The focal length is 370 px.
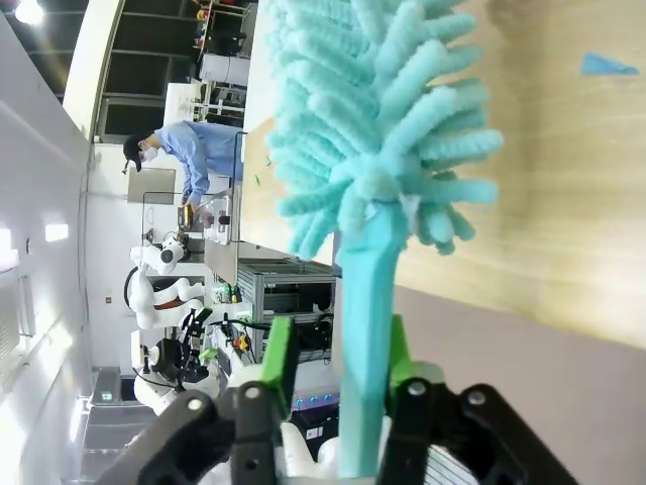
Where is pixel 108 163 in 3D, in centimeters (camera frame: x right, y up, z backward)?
(-354.4, 142.8, -523.9)

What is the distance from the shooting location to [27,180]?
264.2 cm

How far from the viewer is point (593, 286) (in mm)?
133

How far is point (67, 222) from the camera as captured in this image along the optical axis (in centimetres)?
418.9

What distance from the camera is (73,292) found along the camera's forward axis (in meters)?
4.516

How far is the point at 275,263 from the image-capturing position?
2.994 metres

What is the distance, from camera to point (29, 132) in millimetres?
2517

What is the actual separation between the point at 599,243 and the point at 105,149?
6.481 m

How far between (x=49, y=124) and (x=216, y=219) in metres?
2.675

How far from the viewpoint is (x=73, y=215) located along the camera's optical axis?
14.693 feet

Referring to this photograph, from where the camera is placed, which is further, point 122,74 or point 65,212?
point 122,74

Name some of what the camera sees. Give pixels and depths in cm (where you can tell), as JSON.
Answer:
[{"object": "top board", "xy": [575, 182], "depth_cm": 14.1}, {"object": "duster", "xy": [373, 121]}, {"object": "blue scrap", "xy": [608, 63], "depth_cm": 11.5}]

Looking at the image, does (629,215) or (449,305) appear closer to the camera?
(629,215)

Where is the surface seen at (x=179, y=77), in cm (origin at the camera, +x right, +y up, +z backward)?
(-235.1, 282.4, -524.0)

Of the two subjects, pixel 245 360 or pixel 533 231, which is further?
pixel 245 360

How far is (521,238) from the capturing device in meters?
0.170

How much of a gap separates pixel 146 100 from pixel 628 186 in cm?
638.0

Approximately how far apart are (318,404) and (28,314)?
266.7 cm
